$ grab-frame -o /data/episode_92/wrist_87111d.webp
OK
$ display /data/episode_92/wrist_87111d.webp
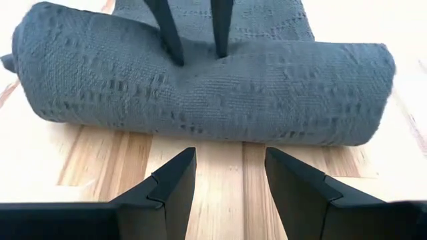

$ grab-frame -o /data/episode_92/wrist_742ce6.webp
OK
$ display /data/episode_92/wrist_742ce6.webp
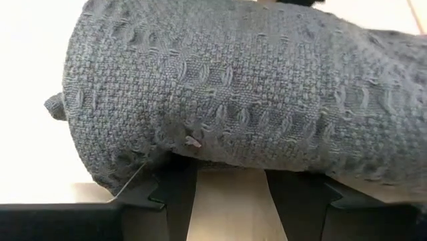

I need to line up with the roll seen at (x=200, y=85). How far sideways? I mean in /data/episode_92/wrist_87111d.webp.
Left 1.9 centimetres
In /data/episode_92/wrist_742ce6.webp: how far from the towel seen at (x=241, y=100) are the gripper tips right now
4.7 centimetres
